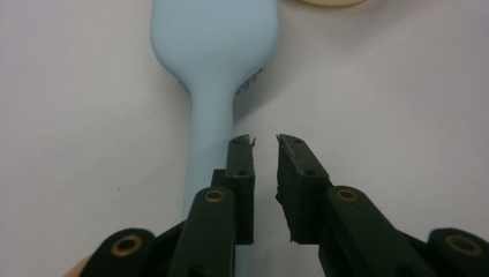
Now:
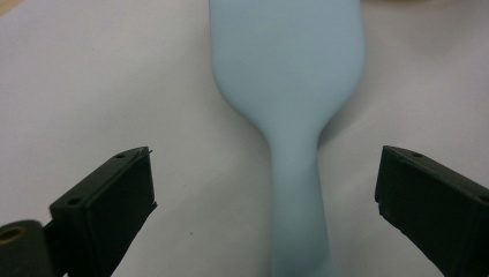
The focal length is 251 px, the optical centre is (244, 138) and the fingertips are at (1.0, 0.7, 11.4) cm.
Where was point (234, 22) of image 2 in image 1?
out of view
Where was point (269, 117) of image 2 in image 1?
[195, 73]
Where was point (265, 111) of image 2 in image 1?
[192, 69]
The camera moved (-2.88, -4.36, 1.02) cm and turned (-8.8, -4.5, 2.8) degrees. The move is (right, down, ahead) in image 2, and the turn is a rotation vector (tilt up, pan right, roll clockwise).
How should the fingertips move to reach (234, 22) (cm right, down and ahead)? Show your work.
In image 1: out of view, so can't triangulate
Depth ≈ 12.3 cm
Right of the camera = (x - centre x) · depth / focal length = (234 - 244) · 12.3 / 251 = -0.5 cm
Down from the camera = (y - centre y) · depth / focal length = (22 - 138) · 12.3 / 251 = -5.7 cm
Offset = (right, down, depth) - fingertips = (-0.5, -5.7, 12.3) - (1.0, 0.7, 11.4) = (-1.5, -6.4, 0.9) cm
If I closed now, would that point be between the fingertips? no
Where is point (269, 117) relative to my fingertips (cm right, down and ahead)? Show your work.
In image 1: (195, 73)
Lens distortion: small
With the camera's turn undone = (195, 73) rotated by (8.8, 4.5, -2.8) degrees = (209, 33)
Disparity in y = 33 - 117 = -84 px
Pixels from centre = 33 - 138 = -105 px
Depth = (focal length · move down - pixels from centre · move ahead) / disparity = (251 · (-4.36) - (-105) · 1.02) / (-84) = (-1094.36 - (-107.1)) / (-84) = -987.26 / (-84) = 11.8 cm
Right of the camera = (x - centre x) · depth / focal length = (269 - 244) · 11.8 / 251 = 1.2 cm
Down from the camera = (y - centre y) · depth / focal length = (117 - 138) · 11.8 / 251 = -1.0 cm
Offset = (right, down, depth) - fingertips = (1.2, -1.0, 11.8) - (1.0, 0.7, 11.4) = (0.2, -1.7, 0.4) cm
If I closed now, would that point be between the fingertips? maybe
